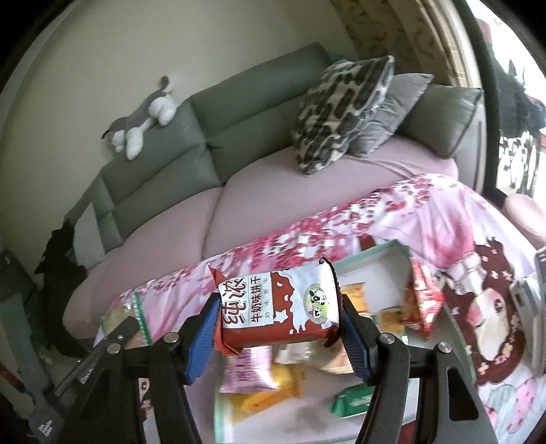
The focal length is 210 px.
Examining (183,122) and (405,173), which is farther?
(183,122)

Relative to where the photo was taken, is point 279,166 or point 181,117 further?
point 181,117

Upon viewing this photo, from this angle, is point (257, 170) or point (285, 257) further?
point (257, 170)

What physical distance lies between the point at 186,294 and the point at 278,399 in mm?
315

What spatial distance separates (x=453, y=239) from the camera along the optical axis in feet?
0.802

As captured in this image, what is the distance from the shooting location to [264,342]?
9.7cm

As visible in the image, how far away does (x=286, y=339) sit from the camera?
94mm

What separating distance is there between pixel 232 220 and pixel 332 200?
0.278 meters

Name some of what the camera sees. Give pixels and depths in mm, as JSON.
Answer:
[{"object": "tray", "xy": [392, 247], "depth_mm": 278}, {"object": "pink packet", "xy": [247, 374], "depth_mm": 177}]

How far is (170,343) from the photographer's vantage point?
6.7 centimetres

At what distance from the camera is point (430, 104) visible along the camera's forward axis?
15.58 inches

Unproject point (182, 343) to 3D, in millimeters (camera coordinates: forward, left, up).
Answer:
(69, 37, -40)

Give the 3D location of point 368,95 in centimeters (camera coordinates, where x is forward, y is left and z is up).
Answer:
(38.4, -22.1, 35.4)

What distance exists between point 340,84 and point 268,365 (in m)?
0.607

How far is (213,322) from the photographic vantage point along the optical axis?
0.307 feet

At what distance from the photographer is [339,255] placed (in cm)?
33.5

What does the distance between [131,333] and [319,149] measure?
56.6cm

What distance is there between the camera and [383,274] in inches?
10.72
